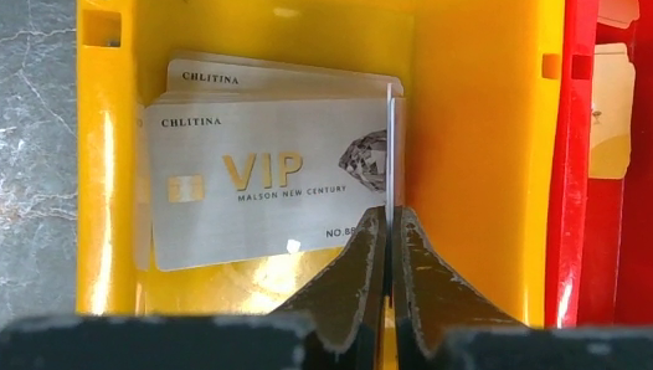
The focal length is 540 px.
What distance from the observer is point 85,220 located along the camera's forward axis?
0.115 metres

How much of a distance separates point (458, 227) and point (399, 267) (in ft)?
0.280

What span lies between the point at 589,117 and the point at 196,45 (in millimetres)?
128

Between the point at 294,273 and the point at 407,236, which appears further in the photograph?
the point at 294,273

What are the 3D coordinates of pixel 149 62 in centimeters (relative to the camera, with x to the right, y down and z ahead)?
(-5.6, -4.0, 18.0)

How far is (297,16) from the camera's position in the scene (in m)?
0.194

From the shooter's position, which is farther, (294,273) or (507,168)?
(294,273)

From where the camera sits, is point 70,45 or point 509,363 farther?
point 70,45

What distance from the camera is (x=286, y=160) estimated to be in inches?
7.46

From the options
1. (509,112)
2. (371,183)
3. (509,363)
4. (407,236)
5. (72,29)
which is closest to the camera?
(509,363)

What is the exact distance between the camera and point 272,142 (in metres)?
0.187

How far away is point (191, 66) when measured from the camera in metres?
0.181

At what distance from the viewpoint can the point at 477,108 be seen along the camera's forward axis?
167 mm

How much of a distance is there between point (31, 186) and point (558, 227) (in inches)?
6.38

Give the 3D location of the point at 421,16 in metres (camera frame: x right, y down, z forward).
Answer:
(0.037, -0.065, 0.201)

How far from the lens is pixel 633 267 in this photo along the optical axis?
0.248 m

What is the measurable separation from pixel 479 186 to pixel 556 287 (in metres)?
0.038

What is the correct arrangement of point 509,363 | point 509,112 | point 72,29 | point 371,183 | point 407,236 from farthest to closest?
point 371,183 → point 72,29 → point 509,112 → point 407,236 → point 509,363

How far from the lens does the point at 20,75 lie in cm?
17.6

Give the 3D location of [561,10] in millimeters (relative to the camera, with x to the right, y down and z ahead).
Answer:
(65, -49, 140)

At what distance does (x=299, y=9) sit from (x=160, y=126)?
0.064 meters

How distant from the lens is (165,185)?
7.02 inches

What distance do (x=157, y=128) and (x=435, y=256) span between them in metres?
0.107
